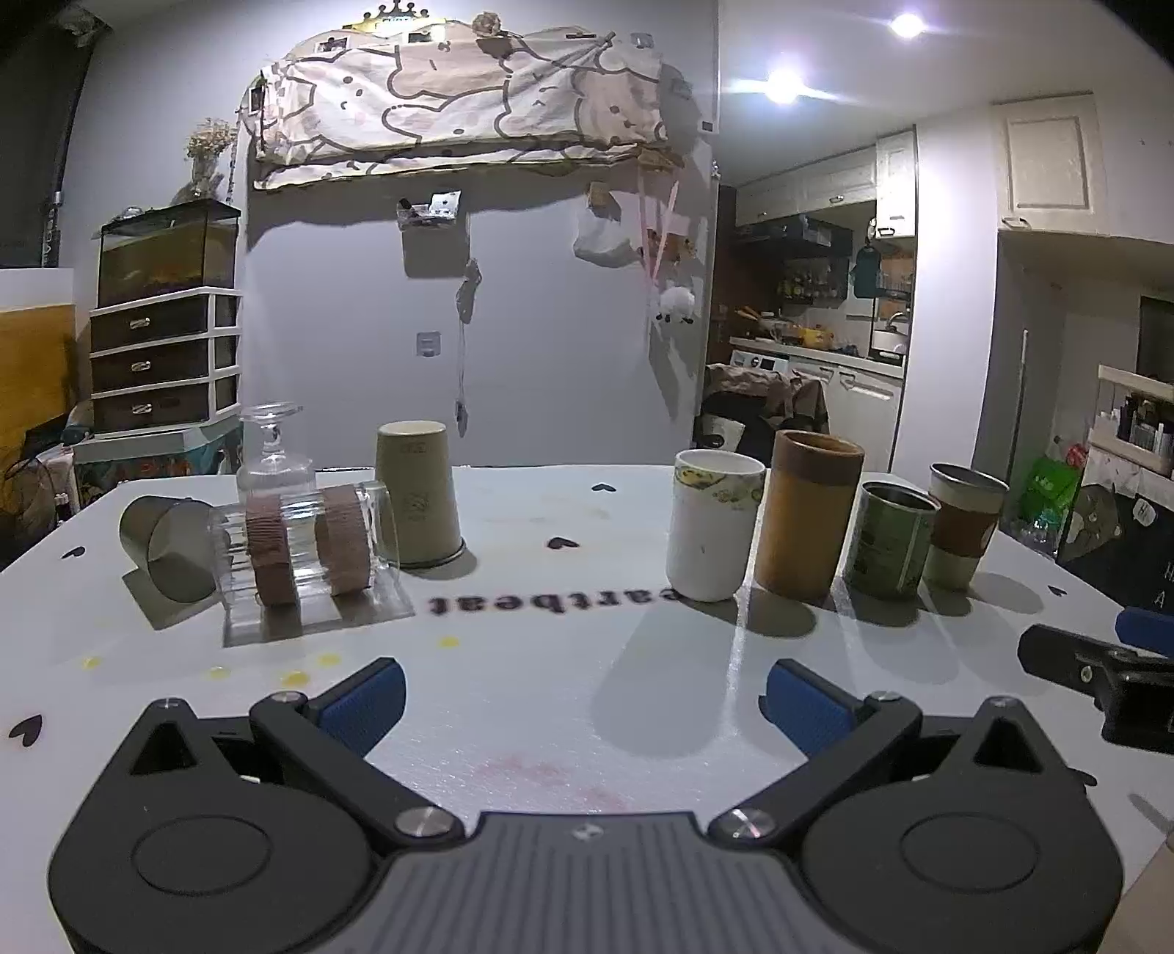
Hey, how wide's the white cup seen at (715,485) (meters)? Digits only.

0.06

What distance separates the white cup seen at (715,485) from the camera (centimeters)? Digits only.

35

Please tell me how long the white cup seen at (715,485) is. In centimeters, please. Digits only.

11

